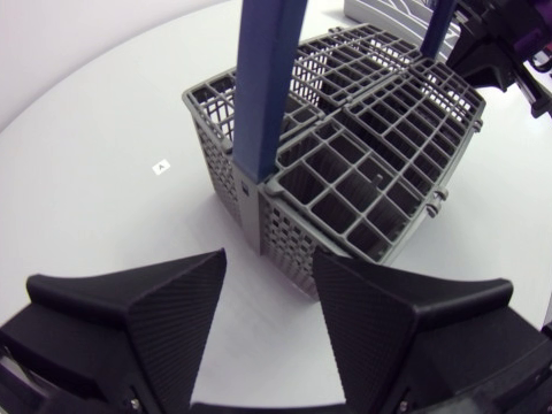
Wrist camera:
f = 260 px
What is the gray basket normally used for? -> Holding cutlery in a dishwasher.
What's the distance between the small marker near [160, 167] and the spot at [182, 37] in cm? A rough figure will do. -> ~31 centimeters
From this vantage point, how far off is the spot at [182, 37] in cm? A rough figure will do. -> ~39 centimeters
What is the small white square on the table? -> It is a small paper label with a letter A printed on it.
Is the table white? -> Yes, it's white.
Is it the spot at [248, 340] or the small marker near [160, 167] that's farther from the camera? -> the small marker near [160, 167]
What's the camera's distance to the spot at [248, 22] in cm? A rough figure will do. -> ~7 centimeters
